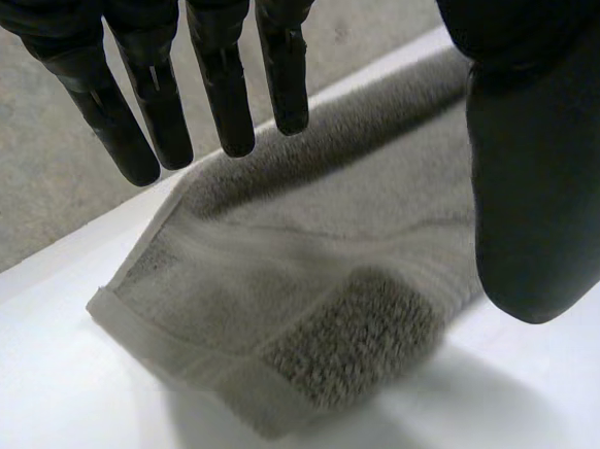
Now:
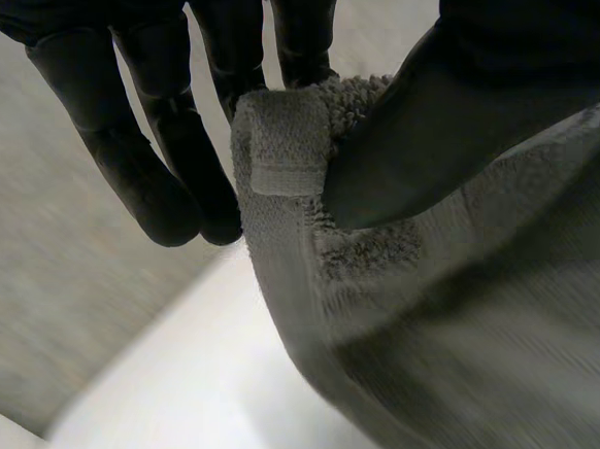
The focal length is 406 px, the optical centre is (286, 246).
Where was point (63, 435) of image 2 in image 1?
out of view
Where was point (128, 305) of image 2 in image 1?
[19, 216]
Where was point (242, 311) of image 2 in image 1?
[131, 237]
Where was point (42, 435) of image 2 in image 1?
out of view
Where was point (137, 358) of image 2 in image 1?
[12, 275]
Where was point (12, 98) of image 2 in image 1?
out of view
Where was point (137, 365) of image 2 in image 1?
[8, 280]
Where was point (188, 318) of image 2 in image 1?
[79, 241]
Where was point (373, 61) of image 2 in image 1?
[354, 24]
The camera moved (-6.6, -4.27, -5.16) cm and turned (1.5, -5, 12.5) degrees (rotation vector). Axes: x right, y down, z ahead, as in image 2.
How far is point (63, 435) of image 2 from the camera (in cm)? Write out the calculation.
In image 1: out of view, so can't triangulate
Depth by eye ≈ 54.7 cm
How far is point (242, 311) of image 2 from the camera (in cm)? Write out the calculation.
In image 1: (131, 237)
Lens distortion: small
Corrected for the turn = (131, 237) rotated by (-1.5, 5, -12.5) degrees = (173, 277)
Parallax in x = 173 - 242 = -69 px
Pixels from centre = 173 - 286 = -113 px
Depth = (focal length * move right - pixels from centre * move ahead) / parallax = (406 * (-6.6) - (-113) * (-5.16)) / (-69) = (-2679.6 - 583.08) / (-69) = -3262.68 / (-69) = 47.3 cm
